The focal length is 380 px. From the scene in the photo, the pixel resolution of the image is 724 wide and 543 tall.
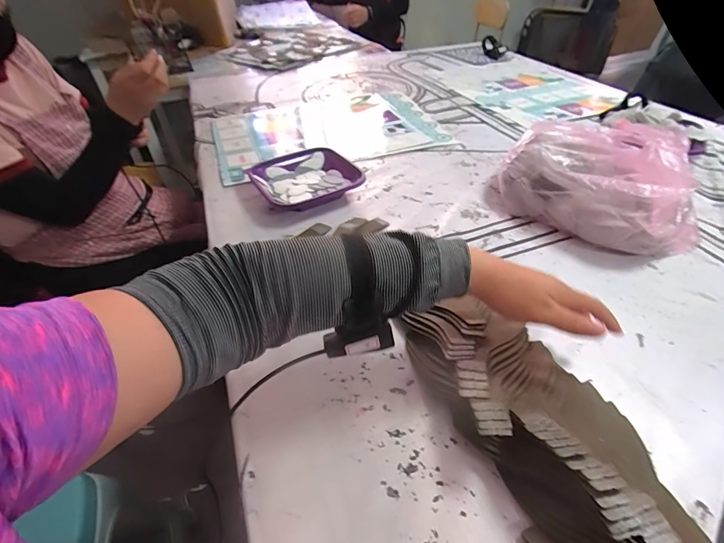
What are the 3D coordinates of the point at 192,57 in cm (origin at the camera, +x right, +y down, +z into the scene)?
(-76.9, -97.1, 170.5)

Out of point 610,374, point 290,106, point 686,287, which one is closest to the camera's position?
point 610,374

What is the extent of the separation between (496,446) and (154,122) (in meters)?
2.701

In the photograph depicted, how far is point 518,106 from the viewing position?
3.618ft

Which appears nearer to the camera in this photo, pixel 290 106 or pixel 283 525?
pixel 283 525

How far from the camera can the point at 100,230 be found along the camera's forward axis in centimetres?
85.6

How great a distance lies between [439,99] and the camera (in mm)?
1175

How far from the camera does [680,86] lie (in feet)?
5.716

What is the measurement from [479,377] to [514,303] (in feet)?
0.264

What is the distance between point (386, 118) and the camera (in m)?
1.316

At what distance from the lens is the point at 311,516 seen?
330 millimetres

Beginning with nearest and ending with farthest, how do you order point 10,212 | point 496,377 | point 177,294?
point 177,294 → point 496,377 → point 10,212

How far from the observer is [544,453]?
30.8 cm

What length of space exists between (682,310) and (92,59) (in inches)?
94.19

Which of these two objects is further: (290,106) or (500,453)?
(290,106)

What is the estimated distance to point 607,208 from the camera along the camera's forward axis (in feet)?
1.827

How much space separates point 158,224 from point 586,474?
973 mm

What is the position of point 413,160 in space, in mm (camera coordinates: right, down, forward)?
(116, -250, 846)

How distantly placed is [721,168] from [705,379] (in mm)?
614

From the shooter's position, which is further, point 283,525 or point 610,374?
point 610,374

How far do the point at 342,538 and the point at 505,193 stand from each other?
567mm

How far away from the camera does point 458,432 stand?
376 mm

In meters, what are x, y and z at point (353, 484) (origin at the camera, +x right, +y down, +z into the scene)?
(-0.008, 0.196, 0.346)
